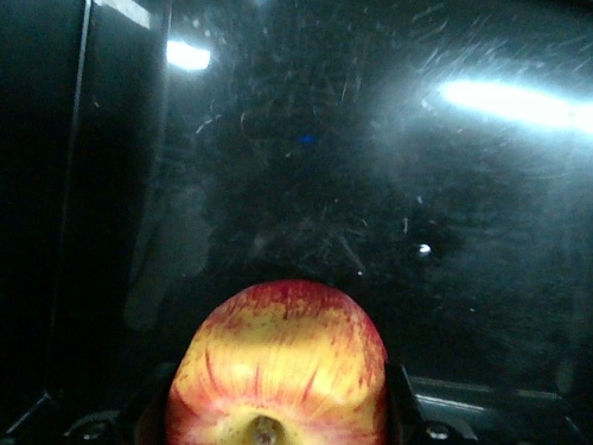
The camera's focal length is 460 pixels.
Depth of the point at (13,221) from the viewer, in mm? about 167 millimetres
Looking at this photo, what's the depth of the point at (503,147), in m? about 0.176 metres
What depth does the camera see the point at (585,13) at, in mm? about 164 millimetres
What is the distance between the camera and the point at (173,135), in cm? about 18.5 centimetres
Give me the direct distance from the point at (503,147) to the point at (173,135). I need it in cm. about 13.0 centimetres
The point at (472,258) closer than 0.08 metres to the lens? no
